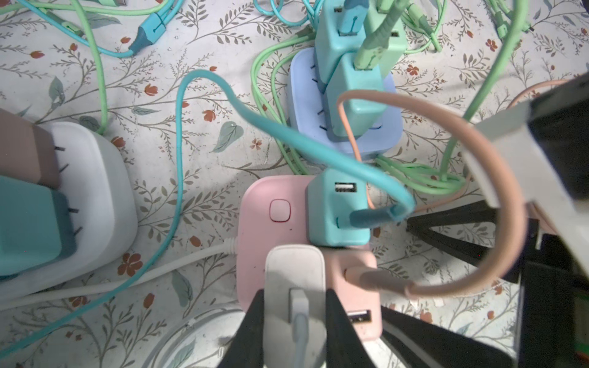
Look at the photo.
- 0.3 m — is the white socket at pixel (105, 191) closer than that to the camera? Answer yes or no.
- Yes.
- At what distance from the camera does the teal plug at pixel (334, 210) appear?
- 0.11 m.
- From this vantage point, how far off is the white plug at pixel (294, 270)?
- 0.08 m.
- For the point at (473, 43) and the lilac-blue socket at pixel (303, 105), whose distance to the camera is larger?
- The point at (473, 43).
